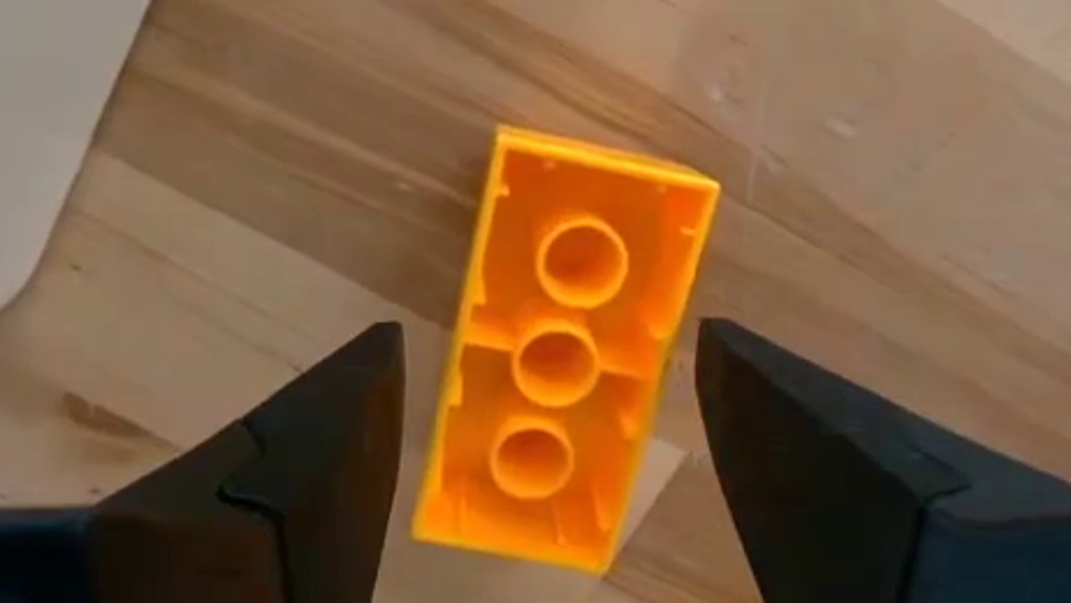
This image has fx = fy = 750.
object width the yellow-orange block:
1.2 inches
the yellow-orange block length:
2.5 inches
